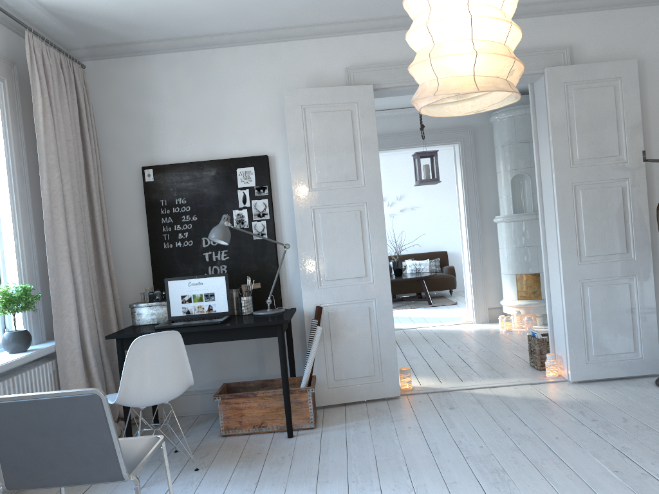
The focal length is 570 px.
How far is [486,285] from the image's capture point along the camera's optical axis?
289 inches

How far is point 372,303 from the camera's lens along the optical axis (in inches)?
167

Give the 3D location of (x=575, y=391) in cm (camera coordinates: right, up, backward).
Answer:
(175, -96, -407)

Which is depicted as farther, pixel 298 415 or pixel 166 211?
pixel 166 211

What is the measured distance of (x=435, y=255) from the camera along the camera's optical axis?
1106cm

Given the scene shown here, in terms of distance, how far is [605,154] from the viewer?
13.7 ft

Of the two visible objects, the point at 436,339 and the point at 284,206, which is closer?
the point at 284,206

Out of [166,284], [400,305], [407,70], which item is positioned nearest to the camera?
[166,284]

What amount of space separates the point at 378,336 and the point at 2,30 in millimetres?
3198

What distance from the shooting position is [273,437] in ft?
12.0

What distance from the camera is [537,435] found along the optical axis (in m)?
3.29

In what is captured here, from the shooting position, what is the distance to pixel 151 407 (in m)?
4.37

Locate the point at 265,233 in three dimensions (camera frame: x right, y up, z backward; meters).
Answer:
(-0.48, 0.18, -4.27)

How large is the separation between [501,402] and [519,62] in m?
2.89

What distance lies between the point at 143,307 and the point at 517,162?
4.72 m

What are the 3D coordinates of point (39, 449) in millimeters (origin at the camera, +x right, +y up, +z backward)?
(-1018, -674, -2003)

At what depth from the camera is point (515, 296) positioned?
6.84 m

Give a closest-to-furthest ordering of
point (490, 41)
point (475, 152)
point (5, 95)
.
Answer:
point (490, 41)
point (5, 95)
point (475, 152)

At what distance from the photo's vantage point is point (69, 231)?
3627 mm

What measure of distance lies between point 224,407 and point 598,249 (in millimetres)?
2909

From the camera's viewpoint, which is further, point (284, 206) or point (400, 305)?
point (400, 305)

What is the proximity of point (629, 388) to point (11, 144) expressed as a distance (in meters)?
4.40

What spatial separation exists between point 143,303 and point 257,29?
7.03 feet
